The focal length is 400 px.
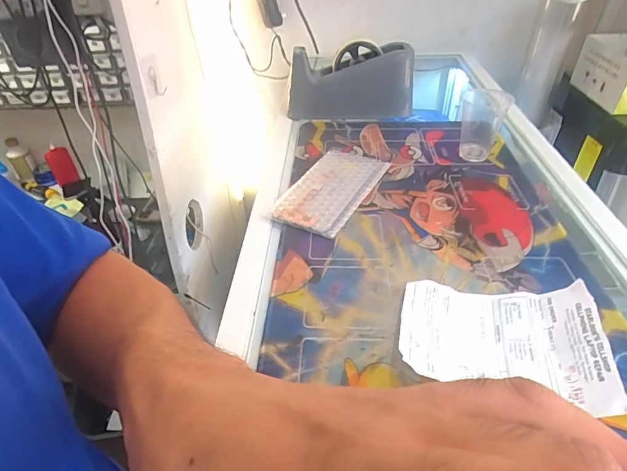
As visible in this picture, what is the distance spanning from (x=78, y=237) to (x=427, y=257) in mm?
307

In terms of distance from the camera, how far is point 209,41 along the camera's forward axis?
946 millimetres

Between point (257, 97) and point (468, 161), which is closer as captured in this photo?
point (468, 161)

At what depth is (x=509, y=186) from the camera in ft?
1.631

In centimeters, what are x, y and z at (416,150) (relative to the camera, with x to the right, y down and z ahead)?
(14.5, -12.0, 56.6)

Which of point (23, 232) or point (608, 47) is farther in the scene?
point (608, 47)

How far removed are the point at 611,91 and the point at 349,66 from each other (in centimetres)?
54.4

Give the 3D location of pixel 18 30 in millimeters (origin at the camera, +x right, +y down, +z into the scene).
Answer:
(-455, -316, 617)

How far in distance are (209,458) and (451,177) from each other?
18.38 inches

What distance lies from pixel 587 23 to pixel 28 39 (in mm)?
1016

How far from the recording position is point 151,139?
0.631 metres

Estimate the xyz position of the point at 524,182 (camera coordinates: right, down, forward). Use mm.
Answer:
(262, -65, 497)

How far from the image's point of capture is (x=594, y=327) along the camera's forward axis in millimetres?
293

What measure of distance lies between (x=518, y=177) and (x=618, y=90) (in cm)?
46.8

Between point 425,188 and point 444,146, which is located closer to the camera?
point 425,188

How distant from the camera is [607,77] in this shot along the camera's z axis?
2.551 feet

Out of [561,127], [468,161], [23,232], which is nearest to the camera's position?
[23,232]

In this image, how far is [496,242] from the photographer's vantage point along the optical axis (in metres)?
0.414

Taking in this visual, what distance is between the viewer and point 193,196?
0.769 meters

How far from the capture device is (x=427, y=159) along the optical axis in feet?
1.820

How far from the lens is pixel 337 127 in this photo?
2.073 feet

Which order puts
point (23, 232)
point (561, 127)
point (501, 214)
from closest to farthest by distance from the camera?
point (23, 232) → point (501, 214) → point (561, 127)

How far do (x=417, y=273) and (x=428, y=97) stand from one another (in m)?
0.768
